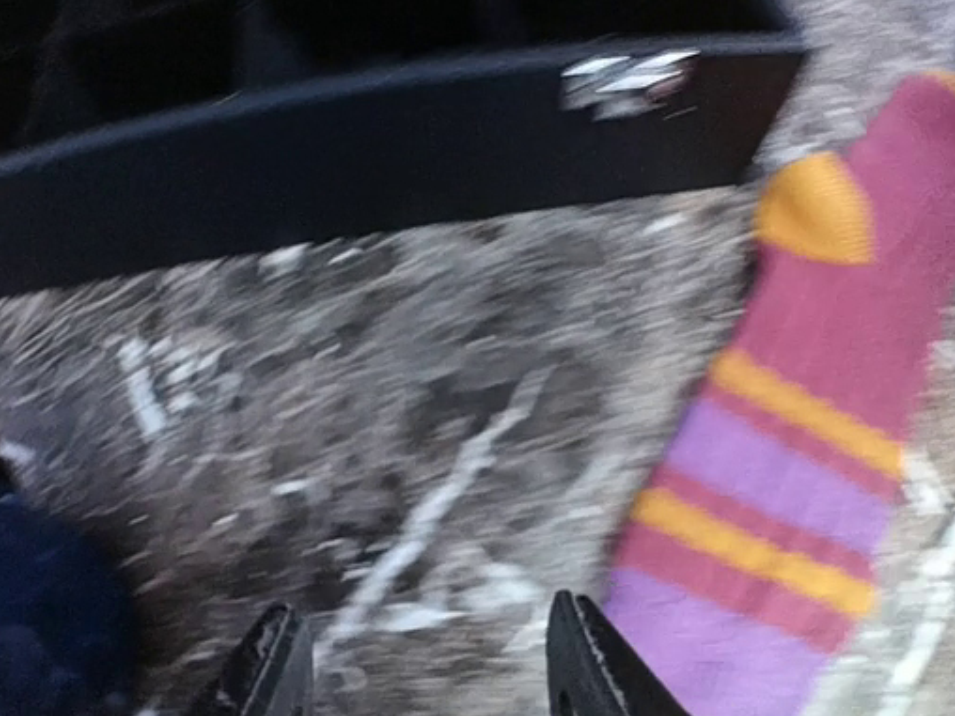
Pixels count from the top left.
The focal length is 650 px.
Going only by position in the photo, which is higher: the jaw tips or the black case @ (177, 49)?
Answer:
The black case @ (177, 49)
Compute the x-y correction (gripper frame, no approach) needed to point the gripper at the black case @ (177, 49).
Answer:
Left: 3.7 in / up: 3.0 in
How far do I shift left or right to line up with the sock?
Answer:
Right: 3.8 in
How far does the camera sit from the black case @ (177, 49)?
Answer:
Around 9.0 in
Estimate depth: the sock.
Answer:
Around 6.5 in
